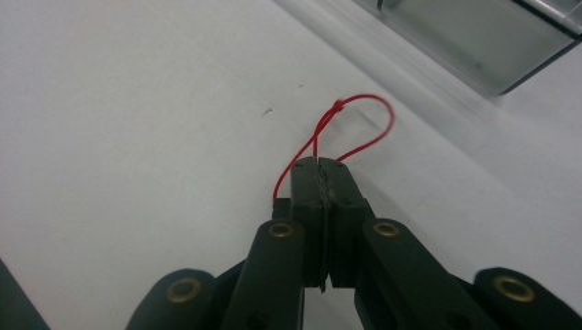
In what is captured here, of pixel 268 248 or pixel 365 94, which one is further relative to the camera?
pixel 365 94

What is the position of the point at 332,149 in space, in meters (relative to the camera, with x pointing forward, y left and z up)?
(0.125, -0.018, 0.006)

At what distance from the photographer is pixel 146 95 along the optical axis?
0.138 m

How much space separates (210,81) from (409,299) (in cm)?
12.0

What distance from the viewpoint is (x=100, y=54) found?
0.477 feet

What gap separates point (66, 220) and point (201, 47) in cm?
9.7

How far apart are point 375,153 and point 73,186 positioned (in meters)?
0.131

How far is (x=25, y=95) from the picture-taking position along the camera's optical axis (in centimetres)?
14.3

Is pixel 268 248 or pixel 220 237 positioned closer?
pixel 268 248

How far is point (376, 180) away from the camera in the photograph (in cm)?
12.1

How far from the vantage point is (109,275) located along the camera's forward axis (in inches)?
4.67

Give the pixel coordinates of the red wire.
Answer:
[339, 105]

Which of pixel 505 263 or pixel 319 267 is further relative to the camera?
pixel 505 263

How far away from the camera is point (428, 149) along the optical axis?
122 mm

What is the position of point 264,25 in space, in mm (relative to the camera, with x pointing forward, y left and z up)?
(143, 13, 67)

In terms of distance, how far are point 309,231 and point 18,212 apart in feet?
0.433

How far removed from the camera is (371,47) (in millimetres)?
136

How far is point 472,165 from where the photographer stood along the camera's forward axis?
120mm
